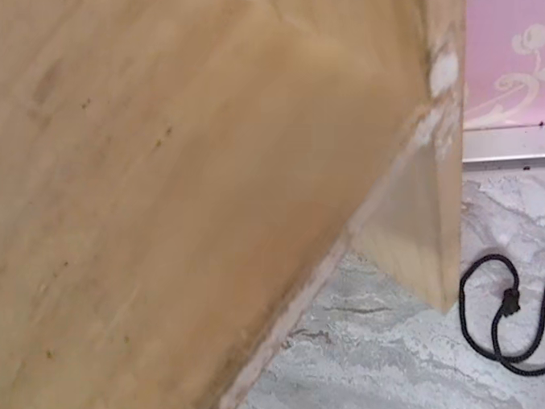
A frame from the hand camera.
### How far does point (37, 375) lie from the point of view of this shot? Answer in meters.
roughly 0.126 meters

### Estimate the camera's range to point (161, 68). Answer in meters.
roughly 0.147 meters

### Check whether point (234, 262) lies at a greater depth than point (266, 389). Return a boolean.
false

